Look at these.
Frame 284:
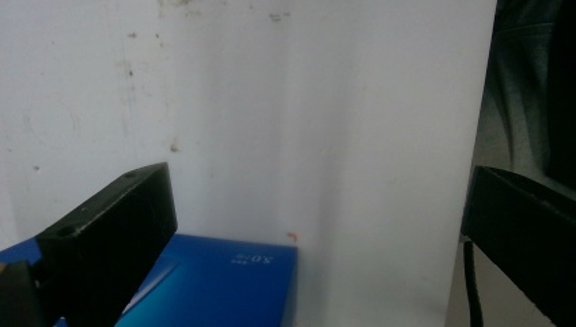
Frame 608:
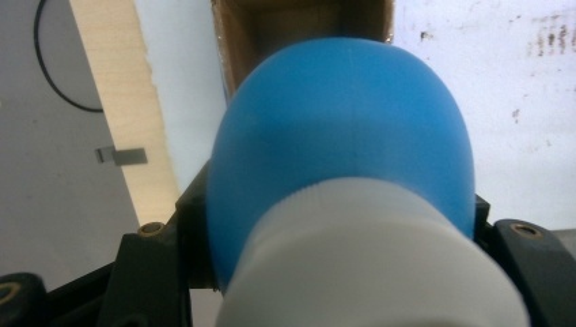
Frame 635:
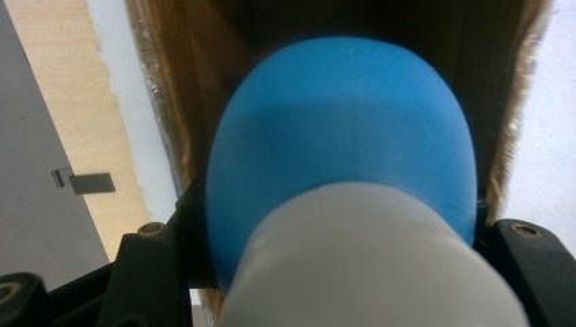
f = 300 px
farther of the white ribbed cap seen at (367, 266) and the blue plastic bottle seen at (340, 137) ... the blue plastic bottle
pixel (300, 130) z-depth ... 0.075 meters
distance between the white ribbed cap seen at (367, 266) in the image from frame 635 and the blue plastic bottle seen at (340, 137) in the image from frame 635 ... 0.033 meters
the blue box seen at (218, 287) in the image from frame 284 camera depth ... 0.219 meters
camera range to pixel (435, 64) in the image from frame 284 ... 0.227 meters
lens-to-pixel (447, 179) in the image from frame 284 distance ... 0.245 meters
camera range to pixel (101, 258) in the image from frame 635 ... 1.187 meters
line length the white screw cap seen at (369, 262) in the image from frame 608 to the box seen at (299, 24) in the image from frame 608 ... 0.309 meters
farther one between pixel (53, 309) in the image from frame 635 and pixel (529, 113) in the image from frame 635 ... pixel (529, 113) in the image from frame 635
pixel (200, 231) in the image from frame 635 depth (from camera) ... 0.091 meters
